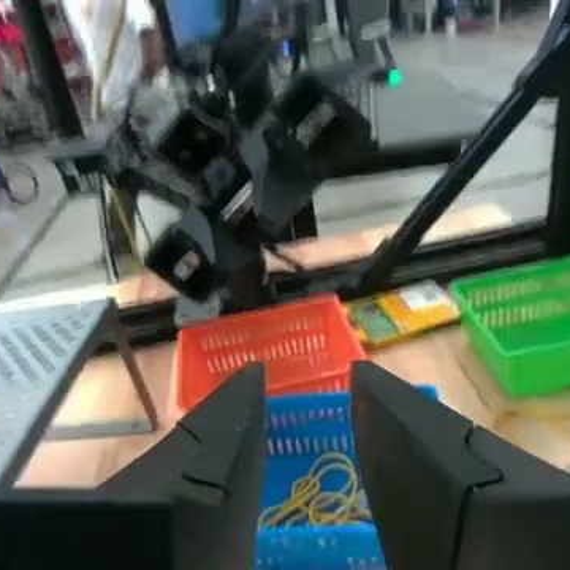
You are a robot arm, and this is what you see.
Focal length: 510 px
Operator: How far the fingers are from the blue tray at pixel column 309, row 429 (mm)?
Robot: 291 millimeters
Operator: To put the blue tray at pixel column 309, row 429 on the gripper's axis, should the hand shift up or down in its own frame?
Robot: down
